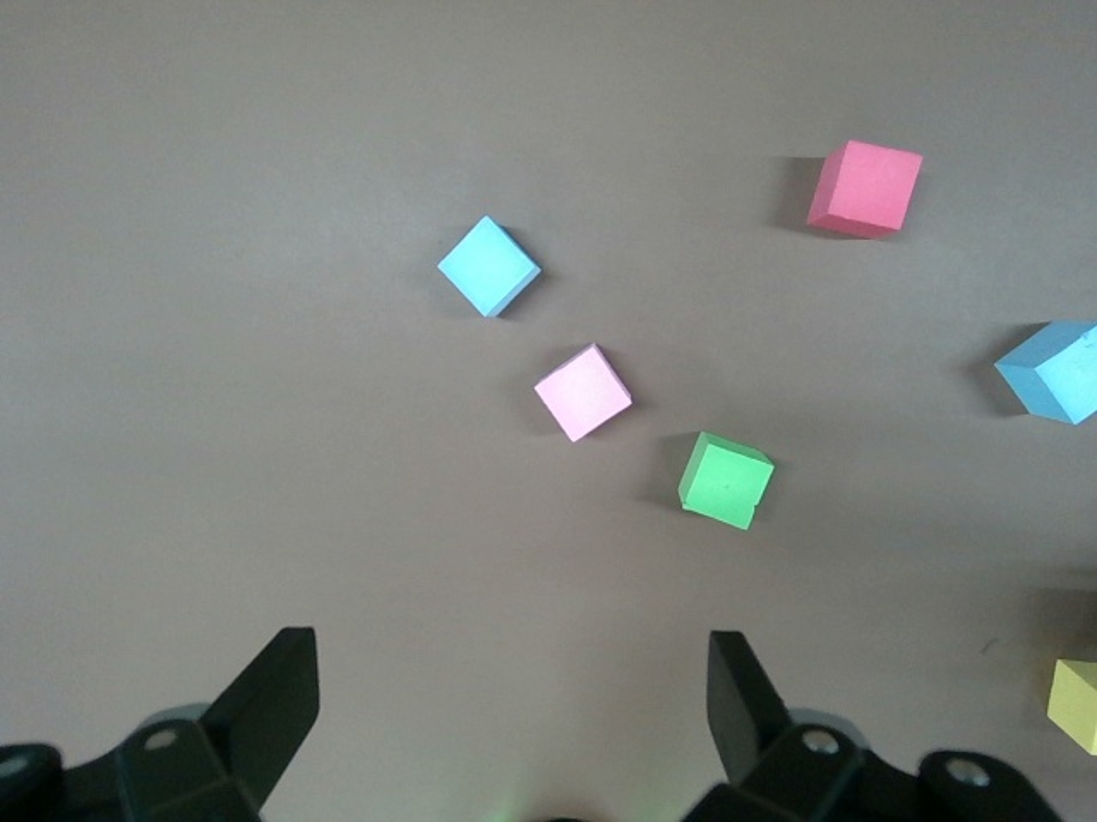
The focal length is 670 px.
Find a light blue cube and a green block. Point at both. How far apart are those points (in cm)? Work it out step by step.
Light blue cube: at (489, 269), depth ≈ 56.1 cm
Green block: at (725, 478), depth ≈ 57.2 cm
Offset across the image ≈ 26.9 cm
Depth offset = 57.2 − 56.1 = 1.1 cm
Distance = √(offset across the image² + depth offset²) = √(26.9² + 1.1²) = 26.9 cm
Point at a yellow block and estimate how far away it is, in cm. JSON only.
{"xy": [1068, 702], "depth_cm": 61.5}
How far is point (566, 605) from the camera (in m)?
0.667
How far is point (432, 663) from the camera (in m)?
0.689
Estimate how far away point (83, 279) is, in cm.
65.1
